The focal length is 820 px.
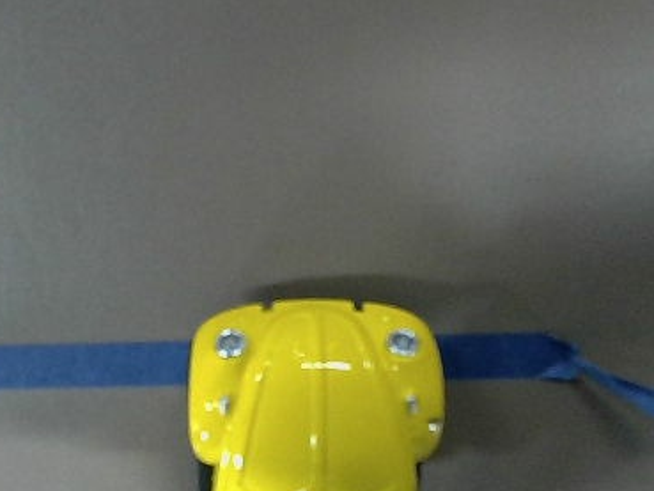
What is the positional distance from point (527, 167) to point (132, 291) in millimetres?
82

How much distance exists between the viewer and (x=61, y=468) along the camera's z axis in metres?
0.176

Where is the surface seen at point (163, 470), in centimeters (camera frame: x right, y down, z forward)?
(-3.6, 5.0, 17.7)

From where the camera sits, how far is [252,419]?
14.7 centimetres

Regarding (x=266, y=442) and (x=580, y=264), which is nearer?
(x=266, y=442)

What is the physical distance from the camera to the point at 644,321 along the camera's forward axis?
0.170 m

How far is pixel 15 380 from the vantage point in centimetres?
17.1

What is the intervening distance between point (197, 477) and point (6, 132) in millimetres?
83

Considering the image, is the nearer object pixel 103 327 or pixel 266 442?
pixel 266 442

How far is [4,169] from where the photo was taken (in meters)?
0.159

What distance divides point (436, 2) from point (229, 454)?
91 millimetres

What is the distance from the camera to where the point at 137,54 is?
15.4 centimetres

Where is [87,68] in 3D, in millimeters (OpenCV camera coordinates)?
(-45, -34, 154)

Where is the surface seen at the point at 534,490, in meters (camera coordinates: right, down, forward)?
(0.045, 0.053, 0.179)

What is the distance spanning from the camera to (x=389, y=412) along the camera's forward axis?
0.149 metres

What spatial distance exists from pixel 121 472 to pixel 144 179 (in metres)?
0.066

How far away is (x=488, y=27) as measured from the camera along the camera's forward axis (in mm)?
154

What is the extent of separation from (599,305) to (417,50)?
0.063 m

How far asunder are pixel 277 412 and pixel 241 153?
5.0 cm

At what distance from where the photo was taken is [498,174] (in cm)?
16.2

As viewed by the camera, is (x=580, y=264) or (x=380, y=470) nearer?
(x=380, y=470)
